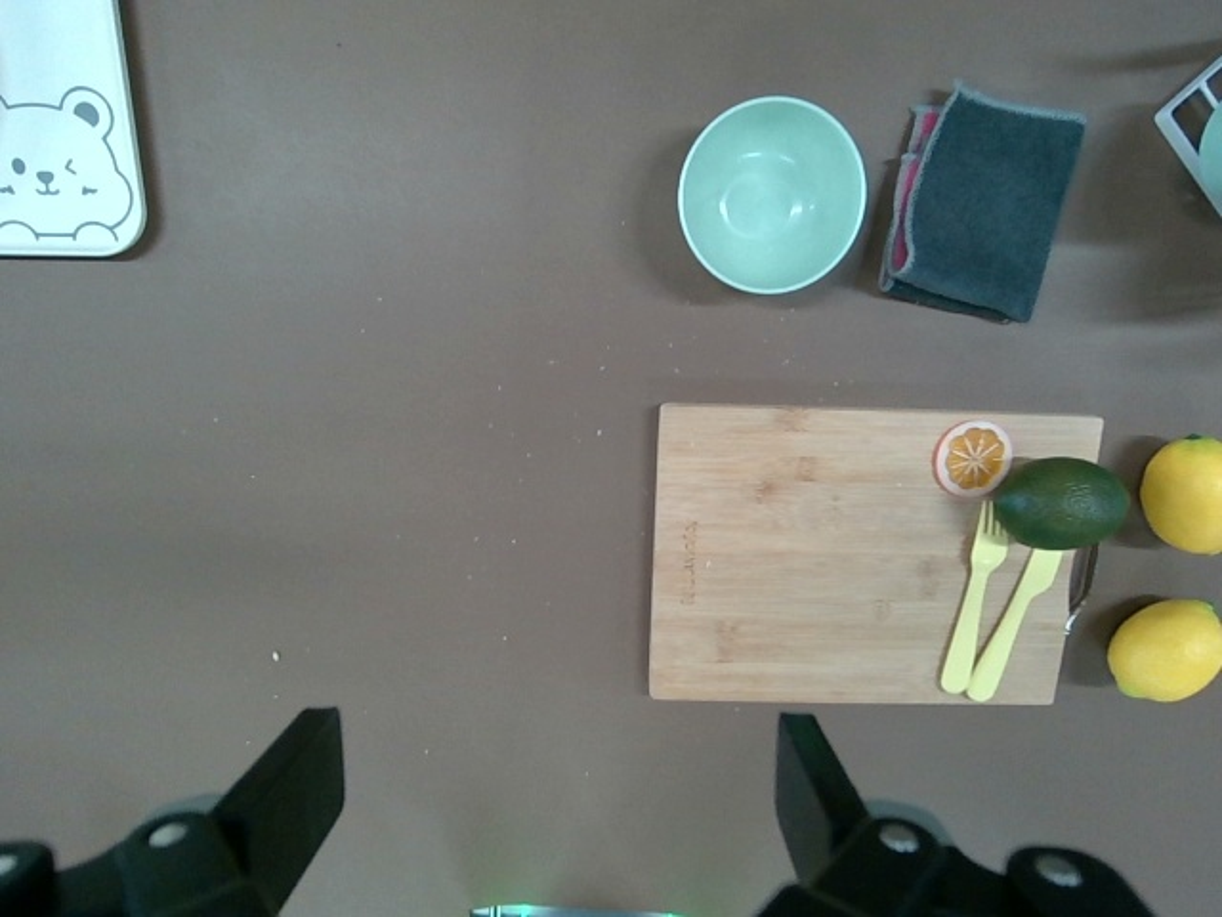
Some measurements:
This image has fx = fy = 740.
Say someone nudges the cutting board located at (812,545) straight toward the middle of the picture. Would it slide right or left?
left
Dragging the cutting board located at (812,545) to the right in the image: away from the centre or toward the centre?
away from the centre
